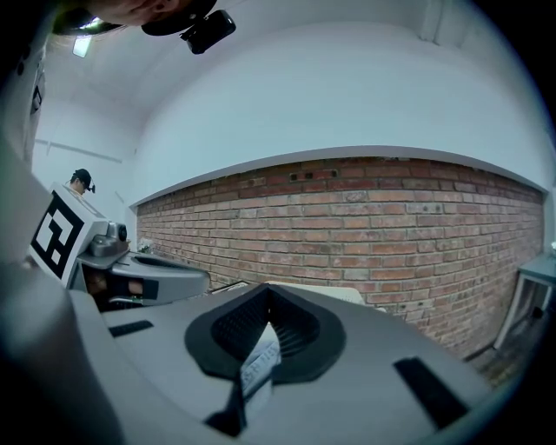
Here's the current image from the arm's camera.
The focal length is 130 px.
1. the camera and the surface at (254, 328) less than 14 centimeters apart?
Yep
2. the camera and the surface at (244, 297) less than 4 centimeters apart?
Nope
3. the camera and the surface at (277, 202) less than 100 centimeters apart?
Yep
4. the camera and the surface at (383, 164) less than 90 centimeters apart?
Yep
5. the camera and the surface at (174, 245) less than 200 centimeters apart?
Yep
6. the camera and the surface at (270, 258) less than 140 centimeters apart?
Yep
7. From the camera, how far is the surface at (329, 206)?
Around 55.7 centimeters
